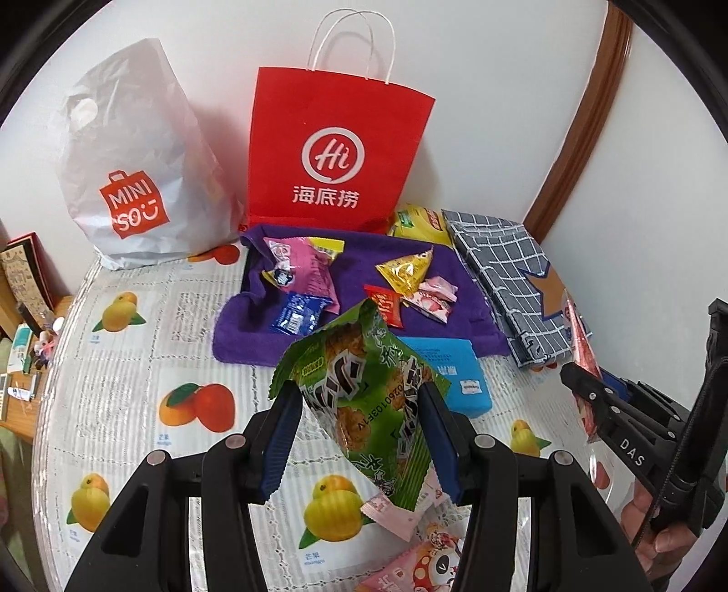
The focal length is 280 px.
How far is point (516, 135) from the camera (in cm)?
43.6
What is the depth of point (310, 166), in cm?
33.2
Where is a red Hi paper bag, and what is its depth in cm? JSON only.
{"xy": [335, 142], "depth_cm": 31.0}
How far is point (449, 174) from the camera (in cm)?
49.7
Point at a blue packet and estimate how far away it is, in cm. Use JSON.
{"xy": [453, 358], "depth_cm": 26.6}
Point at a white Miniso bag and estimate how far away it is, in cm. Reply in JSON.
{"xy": [140, 175], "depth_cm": 21.8}
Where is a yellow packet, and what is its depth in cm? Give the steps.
Position in the image: (405, 272)
Endpoints: (403, 256), (414, 292)
Apparent span = sqrt((414 - 403)^2 + (292 - 256)^2) = 38 px
Real span ≈ 5.2 cm
Distance = focal length * real span / apparent span = 280 * 5.2 / 38 = 38.3 cm
